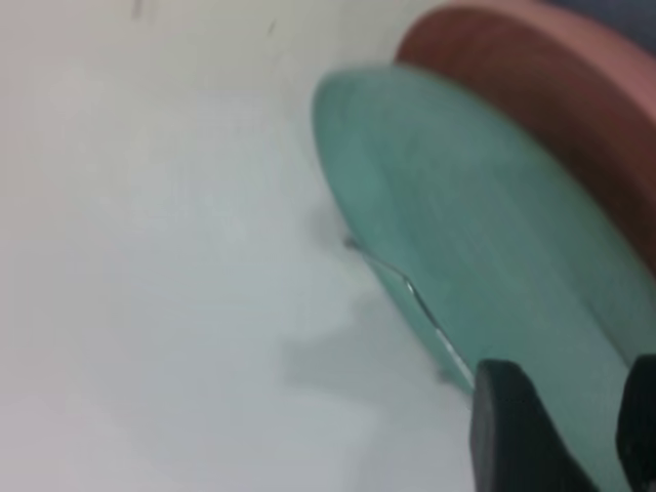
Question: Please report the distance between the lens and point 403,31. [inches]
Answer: about 13.3 in

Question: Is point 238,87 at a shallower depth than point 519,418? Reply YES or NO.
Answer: NO

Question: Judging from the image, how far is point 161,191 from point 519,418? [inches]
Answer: about 10.5 in

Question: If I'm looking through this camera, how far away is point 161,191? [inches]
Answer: about 13.1 in

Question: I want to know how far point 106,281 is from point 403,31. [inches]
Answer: about 8.2 in

